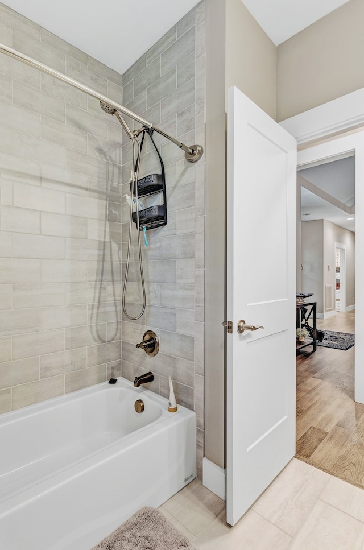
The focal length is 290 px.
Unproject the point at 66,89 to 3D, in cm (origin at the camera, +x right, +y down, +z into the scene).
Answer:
(-77, -124, 193)

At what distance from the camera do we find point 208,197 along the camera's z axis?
1606 mm

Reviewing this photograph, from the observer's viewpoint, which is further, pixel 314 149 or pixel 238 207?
pixel 314 149

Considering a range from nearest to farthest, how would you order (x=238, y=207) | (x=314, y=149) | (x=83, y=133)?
(x=238, y=207)
(x=83, y=133)
(x=314, y=149)

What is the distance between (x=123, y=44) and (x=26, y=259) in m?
1.59

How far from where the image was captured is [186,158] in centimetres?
171

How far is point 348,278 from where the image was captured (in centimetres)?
869

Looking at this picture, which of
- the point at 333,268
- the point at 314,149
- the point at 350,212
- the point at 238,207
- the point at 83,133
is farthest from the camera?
the point at 333,268

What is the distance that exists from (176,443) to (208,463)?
0.23 m

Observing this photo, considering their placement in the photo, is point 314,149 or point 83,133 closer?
point 83,133

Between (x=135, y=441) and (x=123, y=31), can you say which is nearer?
(x=135, y=441)

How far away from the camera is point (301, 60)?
1808mm

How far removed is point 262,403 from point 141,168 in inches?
67.9

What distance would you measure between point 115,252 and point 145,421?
47.4 inches

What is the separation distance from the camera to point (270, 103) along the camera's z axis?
1865mm

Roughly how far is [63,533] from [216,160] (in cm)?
179

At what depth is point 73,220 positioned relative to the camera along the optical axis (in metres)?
1.97

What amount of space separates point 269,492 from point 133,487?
0.76 meters

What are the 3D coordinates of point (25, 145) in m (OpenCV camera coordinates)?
(-0.95, -0.78, 1.75)

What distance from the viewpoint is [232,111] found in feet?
4.33

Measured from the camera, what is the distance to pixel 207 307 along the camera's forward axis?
161 cm

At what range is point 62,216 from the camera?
191cm

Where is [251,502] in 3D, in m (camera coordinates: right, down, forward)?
(0.35, 1.14, 1.44)
